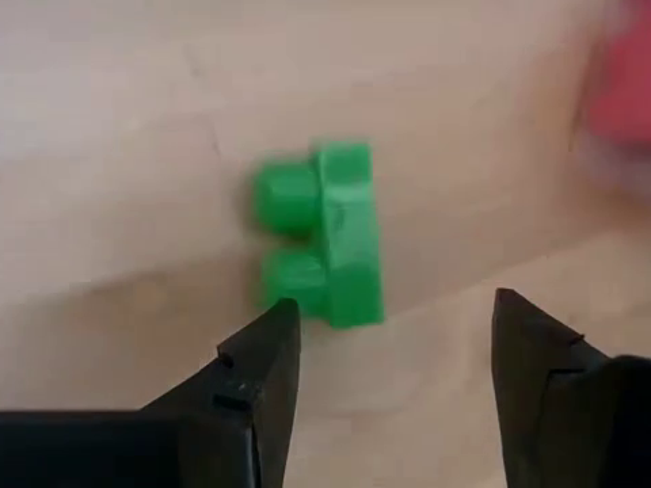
> Which is nearer to the camera, would you say: point (69, 155) or point (475, 349)?
point (69, 155)
> Which of these two is further from the camera: point (510, 65), point (133, 311)?
point (510, 65)
> Could you estimate how far point (263, 63) is from the camera?
~0.18 m
> Depth of point (88, 67) from the viewer?
~0.15 m
> Find the depth of point (201, 130).
~0.17 m
